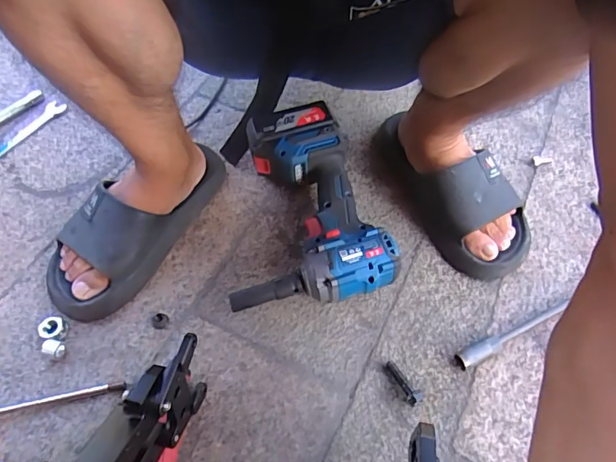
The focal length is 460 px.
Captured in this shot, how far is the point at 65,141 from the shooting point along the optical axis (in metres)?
0.65

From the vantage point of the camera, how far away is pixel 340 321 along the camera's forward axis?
0.51 metres

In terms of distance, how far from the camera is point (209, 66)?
1.571 feet

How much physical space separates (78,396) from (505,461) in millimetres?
421

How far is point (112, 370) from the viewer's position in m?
0.48

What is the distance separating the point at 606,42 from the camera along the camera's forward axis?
8.28 inches

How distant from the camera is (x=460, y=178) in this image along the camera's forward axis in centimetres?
52.2

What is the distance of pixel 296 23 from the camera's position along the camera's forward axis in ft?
1.06

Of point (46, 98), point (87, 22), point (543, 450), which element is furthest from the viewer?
point (46, 98)

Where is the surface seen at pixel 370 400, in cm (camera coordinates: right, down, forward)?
(6.3, 17.0, 46.4)

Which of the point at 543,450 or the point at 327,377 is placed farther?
the point at 327,377

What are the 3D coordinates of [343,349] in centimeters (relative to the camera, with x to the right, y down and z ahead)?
(3.8, 12.6, 49.3)

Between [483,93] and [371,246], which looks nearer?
[483,93]

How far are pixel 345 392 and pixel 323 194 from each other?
22.0cm

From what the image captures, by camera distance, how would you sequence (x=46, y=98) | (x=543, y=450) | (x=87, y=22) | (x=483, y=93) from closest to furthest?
(x=543, y=450) < (x=87, y=22) < (x=483, y=93) < (x=46, y=98)

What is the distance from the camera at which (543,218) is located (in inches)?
22.45

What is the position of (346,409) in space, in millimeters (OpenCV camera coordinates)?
(38, 177, 461)

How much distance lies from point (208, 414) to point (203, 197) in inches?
10.24

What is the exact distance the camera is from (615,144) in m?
0.21

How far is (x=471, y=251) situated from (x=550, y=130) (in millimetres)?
257

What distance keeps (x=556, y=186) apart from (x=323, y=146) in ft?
1.02

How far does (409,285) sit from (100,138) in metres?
0.47

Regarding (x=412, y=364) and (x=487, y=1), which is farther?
(x=412, y=364)
